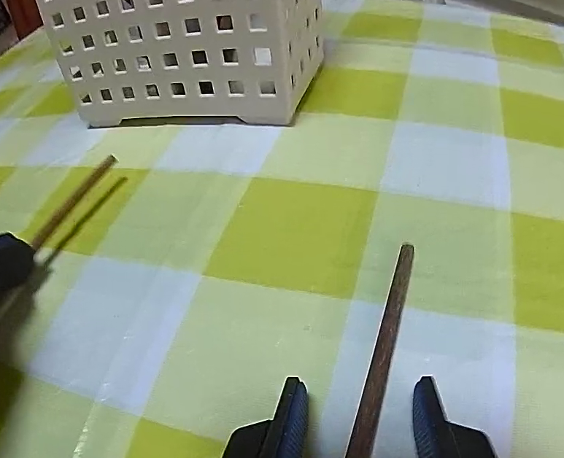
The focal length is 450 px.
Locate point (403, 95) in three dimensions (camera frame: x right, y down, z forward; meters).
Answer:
(0.066, -0.078, 0.244)

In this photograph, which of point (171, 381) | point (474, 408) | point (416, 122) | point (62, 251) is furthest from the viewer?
point (416, 122)

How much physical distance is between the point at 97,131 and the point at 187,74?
0.081 metres

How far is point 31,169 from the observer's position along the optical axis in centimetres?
25.1

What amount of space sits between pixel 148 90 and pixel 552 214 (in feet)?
0.702

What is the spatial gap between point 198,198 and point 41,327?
89mm

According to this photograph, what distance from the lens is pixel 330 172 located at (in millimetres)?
201

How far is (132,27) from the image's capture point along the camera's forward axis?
8.16 inches

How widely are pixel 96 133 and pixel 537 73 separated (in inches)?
11.38

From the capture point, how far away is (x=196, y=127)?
24.5 cm

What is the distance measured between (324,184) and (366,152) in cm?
3.0

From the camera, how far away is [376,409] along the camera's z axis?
122mm

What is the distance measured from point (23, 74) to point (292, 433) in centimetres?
46.1

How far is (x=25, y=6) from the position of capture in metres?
0.923

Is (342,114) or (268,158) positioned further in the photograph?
(342,114)

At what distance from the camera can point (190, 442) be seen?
4.86 inches

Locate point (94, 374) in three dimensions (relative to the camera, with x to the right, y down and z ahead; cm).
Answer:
(-6.8, 4.9, 14.4)

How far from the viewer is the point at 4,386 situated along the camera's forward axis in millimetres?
145

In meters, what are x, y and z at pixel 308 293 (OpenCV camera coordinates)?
(0.009, 0.022, 0.156)

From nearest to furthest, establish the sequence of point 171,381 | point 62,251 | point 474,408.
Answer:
point 474,408 → point 171,381 → point 62,251

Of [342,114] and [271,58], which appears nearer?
[271,58]

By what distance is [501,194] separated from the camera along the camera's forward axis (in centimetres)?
17.8
